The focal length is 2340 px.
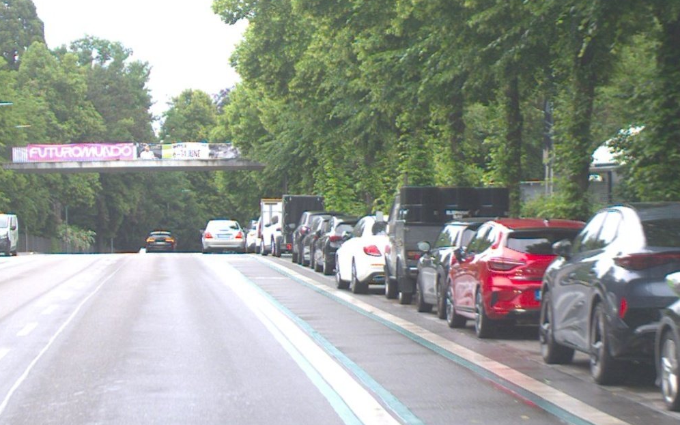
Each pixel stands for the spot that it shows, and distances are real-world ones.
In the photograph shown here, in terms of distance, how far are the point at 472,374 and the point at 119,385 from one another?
10.9ft

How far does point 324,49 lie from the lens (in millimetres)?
79876

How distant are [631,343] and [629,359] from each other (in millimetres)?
151

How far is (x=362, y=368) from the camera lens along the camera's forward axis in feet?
72.9

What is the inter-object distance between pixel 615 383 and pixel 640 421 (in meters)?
3.44

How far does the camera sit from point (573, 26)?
41.3 metres

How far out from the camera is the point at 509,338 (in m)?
27.2

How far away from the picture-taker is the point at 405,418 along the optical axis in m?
17.3

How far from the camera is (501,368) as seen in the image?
2219 centimetres

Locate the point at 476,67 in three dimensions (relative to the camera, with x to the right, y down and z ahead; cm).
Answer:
(322, -340, 5536)

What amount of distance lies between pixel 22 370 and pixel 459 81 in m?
35.3

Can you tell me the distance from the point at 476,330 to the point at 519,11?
1846cm

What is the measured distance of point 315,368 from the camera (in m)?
22.4

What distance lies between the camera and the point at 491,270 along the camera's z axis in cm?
2877

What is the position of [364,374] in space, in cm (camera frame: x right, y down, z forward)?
(22, 147, 2128)

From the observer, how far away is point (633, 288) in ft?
65.6

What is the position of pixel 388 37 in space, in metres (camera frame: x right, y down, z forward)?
(1.19, -4.34, 58.35)
